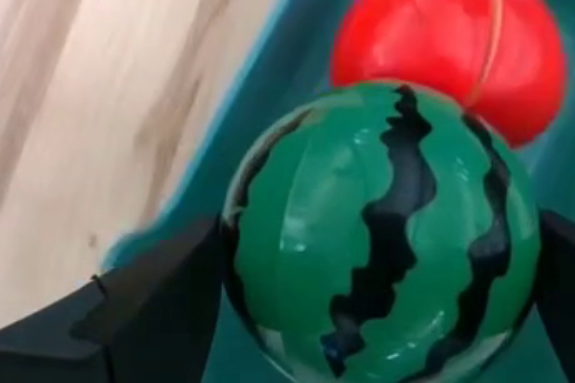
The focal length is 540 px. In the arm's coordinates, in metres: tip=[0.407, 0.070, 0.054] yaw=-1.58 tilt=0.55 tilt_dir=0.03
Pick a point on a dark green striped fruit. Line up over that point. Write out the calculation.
Dark green striped fruit: at (379, 240)
Going straight down, the gripper lands at: (374, 233)
Gap right in the image ≈ -0.002 m
Gap up in the image ≈ -0.001 m
Image right, in the arm's axes = (cos(yaw), sin(yaw)) = (cos(-1.58), sin(-1.58)) = (-0.009, -1.000)
Image up, in the arm's axes = (-sin(yaw), cos(yaw)) = (1.000, -0.009)
Move = gap right × image right + gap up × image up = -0.002 × (-0.009, -1.000) + (-0.001) × (1.000, -0.009) = (-0.001, 0.002) m
Goal = tip + move = (0.407, 0.070) + (-0.001, 0.002) = (0.406, 0.072) m
Length of the move = √((-0.001)² + 0.002²) = 0.002 m
Lined up already (within 0.02 m)? 0.002 < 0.02, so yes
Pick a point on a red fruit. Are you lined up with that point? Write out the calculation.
Red fruit: at (454, 24)
Going straight down, the gripper lands at: (374, 233)
Gap right in the image ≈ 0.019 m
Gap up in the image ≈ 0.046 m
Image right, in the arm's axes = (cos(yaw), sin(yaw)) = (cos(-1.58), sin(-1.58)) = (-0.009, -1.000)
Image up, in the arm's axes = (-sin(yaw), cos(yaw)) = (1.000, -0.009)
Move = gap right × image right + gap up × image up = 0.019 × (-0.009, -1.000) + 0.046 × (1.000, -0.009) = (0.046, -0.019) m
Goal = tip + move = (0.407, 0.070) + (0.046, -0.019) = (0.453, 0.051) m
Length of the move = √(0.046² + (-0.019)²) = 0.050 m
Lined up (within 0.02 m)? 0.050 ≥ 0.02, so no
